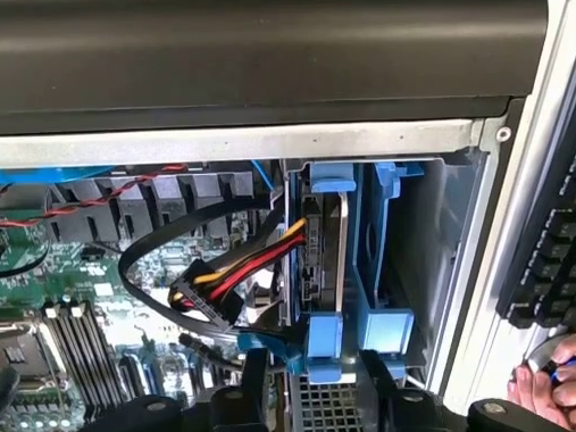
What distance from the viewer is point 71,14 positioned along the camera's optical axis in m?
0.127

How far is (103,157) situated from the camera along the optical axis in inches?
5.72

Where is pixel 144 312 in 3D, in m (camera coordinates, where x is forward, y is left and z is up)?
(0.375, 0.122, -0.082)

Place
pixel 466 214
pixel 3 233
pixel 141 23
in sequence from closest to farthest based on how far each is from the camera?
pixel 141 23
pixel 466 214
pixel 3 233

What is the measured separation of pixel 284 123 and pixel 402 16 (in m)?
0.046

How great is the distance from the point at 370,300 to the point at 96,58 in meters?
0.167

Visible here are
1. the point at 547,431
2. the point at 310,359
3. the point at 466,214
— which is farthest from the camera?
the point at 310,359

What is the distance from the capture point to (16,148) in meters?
0.142

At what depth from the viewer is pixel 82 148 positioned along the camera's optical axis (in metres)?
0.143

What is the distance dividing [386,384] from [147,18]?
0.396ft

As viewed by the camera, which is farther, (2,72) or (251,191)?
(251,191)

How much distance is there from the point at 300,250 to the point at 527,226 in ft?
0.861

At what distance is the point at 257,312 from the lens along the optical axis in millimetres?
310

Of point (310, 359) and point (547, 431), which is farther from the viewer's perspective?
point (310, 359)

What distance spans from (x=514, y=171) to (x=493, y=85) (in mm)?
243

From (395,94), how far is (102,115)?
9.0cm

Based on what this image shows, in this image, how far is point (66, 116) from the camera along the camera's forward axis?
138mm

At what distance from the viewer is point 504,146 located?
151 mm

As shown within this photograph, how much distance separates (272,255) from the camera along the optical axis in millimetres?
174

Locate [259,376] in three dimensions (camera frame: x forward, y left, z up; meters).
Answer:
(0.118, 0.008, -0.043)

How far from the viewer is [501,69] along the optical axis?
0.138 m

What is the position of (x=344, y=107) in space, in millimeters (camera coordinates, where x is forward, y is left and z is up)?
(142, -18, 34)

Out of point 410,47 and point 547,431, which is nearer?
point 547,431
